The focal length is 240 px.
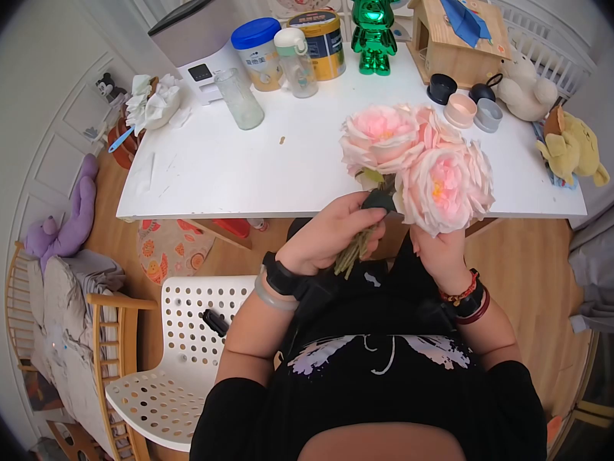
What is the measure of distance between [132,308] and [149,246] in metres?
0.510

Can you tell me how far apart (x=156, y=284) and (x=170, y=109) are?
4.021 feet

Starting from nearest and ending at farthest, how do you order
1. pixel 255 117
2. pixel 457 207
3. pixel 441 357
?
pixel 457 207 → pixel 441 357 → pixel 255 117

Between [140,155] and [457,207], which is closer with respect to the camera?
[457,207]

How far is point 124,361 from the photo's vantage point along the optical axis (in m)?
0.903

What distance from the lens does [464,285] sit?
245 mm

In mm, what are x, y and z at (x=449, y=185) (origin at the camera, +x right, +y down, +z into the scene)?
(130, -41, 185)

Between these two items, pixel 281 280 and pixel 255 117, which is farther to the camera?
pixel 255 117

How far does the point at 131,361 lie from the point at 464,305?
1.627 meters

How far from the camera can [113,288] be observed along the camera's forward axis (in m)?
1.043

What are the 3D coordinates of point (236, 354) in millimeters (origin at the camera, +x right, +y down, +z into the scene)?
(-107, 187, 309)

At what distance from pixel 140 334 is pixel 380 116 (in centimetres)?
168.5

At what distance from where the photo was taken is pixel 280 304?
300mm

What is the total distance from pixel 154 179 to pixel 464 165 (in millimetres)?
698

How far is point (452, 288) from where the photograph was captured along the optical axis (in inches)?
9.86

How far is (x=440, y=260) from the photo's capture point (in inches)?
9.36

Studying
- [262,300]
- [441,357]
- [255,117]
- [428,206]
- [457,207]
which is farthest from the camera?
[255,117]

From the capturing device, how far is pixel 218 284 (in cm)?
77.5

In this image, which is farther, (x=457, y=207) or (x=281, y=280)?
(x=281, y=280)

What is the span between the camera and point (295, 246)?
27.8cm

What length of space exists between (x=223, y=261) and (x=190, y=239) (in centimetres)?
32.1

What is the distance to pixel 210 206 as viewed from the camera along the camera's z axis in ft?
1.616

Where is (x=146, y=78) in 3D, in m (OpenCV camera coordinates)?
(-0.471, -0.441, 0.460)
